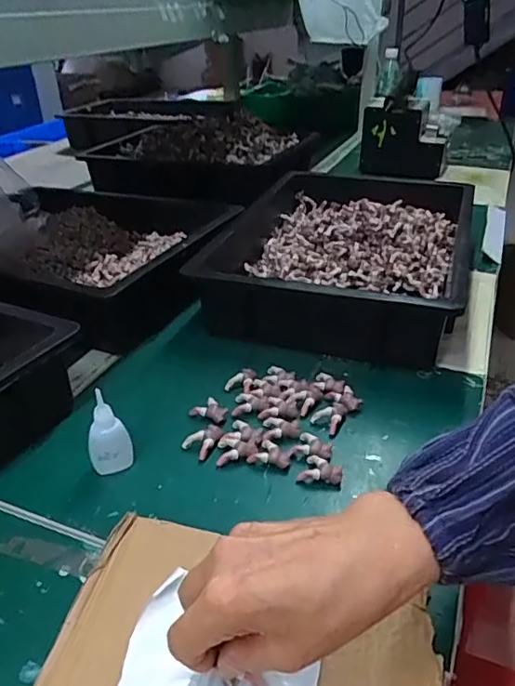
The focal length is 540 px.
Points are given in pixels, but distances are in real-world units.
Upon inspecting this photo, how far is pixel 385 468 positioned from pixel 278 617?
0.24 m

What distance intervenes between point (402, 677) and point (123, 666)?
0.17 metres

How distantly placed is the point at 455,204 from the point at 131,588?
2.541 ft

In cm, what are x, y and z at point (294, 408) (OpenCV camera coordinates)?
(3.6, 6.5, 53.6)

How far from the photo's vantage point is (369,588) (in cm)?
26.4

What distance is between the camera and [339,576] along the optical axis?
0.26 metres

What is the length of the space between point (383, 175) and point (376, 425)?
2.927 feet

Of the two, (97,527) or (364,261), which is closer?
(97,527)

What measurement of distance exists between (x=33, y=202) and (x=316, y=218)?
459mm

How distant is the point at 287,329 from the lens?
65.4 centimetres

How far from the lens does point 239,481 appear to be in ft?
1.53

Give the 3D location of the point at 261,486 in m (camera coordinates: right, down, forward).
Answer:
(0.004, 0.123, 0.463)

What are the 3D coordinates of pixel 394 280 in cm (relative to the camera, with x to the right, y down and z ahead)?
(18.6, -8.5, 73.5)

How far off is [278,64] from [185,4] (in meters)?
1.17

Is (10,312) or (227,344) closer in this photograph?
(10,312)

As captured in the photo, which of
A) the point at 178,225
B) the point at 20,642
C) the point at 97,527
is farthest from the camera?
the point at 178,225

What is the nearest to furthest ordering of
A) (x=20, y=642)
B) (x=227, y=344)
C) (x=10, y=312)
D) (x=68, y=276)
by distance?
(x=20, y=642)
(x=10, y=312)
(x=227, y=344)
(x=68, y=276)

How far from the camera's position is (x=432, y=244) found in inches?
30.06

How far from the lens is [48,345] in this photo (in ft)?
1.61

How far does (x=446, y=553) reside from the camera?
269 mm

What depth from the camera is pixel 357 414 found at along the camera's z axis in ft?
1.75

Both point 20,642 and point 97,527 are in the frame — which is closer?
point 20,642

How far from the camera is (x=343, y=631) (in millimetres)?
265
